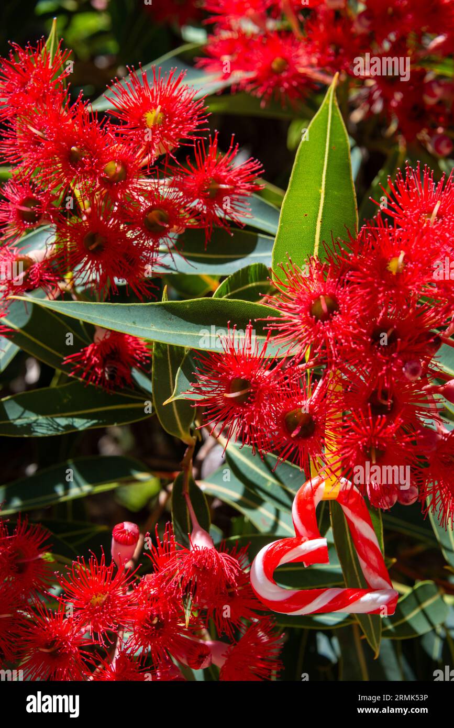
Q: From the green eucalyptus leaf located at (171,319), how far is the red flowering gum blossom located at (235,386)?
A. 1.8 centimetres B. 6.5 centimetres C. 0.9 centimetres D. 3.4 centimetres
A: D. 3.4 centimetres
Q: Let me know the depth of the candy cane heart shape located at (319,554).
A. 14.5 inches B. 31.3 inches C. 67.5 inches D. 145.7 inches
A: A. 14.5 inches
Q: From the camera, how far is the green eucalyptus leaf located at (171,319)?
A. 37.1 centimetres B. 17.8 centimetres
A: A. 37.1 centimetres
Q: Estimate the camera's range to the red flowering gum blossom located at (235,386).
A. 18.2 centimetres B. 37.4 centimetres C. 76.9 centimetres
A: B. 37.4 centimetres
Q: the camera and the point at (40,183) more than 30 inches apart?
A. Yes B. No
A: B. No
